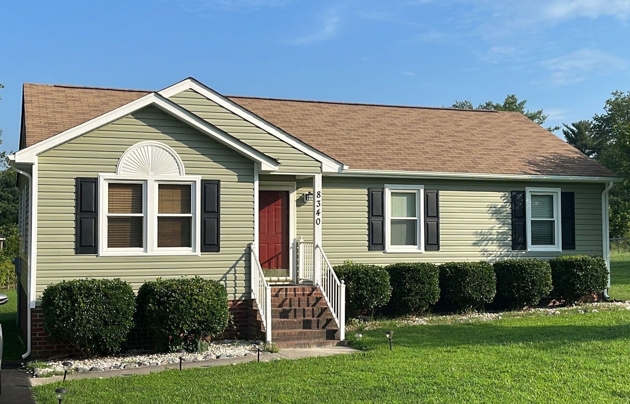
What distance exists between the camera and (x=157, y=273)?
1188cm

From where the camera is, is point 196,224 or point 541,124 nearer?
point 196,224

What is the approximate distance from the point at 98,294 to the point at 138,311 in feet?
3.15

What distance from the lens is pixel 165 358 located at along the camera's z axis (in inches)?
422

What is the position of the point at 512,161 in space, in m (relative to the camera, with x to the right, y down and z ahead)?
(4.97, -1.01, 16.97)

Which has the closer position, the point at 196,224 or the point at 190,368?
the point at 190,368

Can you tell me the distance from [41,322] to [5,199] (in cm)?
4414

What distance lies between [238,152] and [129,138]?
195 cm

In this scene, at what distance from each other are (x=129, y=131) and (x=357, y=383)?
615 cm

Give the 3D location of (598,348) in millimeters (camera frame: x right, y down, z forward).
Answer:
(4355, 2252, 10375)

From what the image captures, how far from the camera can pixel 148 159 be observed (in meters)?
11.9

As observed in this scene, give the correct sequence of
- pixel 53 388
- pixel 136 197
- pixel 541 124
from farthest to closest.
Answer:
pixel 541 124, pixel 136 197, pixel 53 388

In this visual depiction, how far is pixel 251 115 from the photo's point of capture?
44.2 ft

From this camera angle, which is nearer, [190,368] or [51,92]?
[190,368]

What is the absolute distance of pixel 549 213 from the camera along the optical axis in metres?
16.8

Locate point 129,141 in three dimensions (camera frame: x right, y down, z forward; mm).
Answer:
(-3231, -1050, 11781)

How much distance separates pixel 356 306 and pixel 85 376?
6.08 metres

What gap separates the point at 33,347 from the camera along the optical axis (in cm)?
1106

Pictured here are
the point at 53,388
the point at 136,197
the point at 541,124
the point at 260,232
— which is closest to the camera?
the point at 53,388

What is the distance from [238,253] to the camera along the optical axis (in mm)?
12391

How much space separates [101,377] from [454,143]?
1124cm

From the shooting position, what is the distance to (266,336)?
1163 centimetres

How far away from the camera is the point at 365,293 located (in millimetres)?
13906
